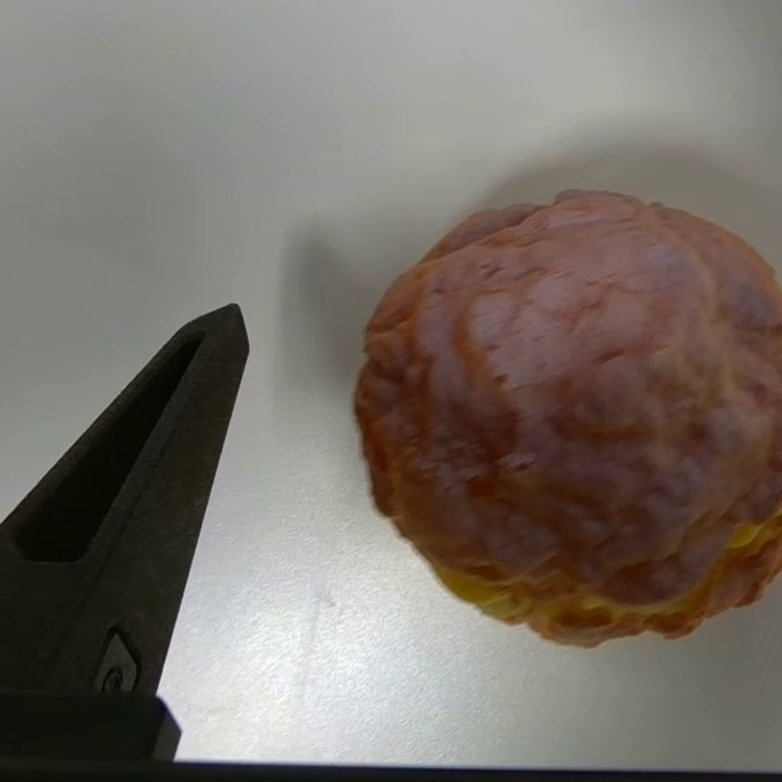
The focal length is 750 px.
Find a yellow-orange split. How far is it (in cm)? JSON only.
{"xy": [588, 414], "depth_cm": 9.4}
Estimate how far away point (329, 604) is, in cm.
15.6
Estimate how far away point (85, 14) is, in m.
0.149
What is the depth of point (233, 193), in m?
0.151
